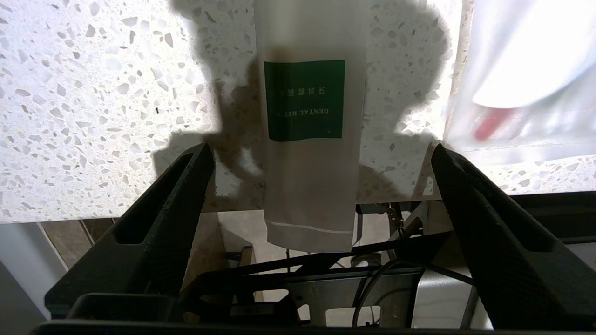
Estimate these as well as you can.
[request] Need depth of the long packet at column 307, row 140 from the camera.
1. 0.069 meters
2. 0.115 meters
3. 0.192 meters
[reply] 2
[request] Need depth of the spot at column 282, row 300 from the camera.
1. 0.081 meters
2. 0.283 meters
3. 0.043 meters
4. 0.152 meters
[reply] 2
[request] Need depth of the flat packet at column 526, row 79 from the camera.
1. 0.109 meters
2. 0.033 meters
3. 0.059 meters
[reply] 1
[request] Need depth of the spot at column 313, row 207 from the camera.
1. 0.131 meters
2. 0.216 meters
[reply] 1
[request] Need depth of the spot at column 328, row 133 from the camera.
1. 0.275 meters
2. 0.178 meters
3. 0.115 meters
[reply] 3
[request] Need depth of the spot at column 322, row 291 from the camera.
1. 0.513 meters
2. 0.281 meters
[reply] 2
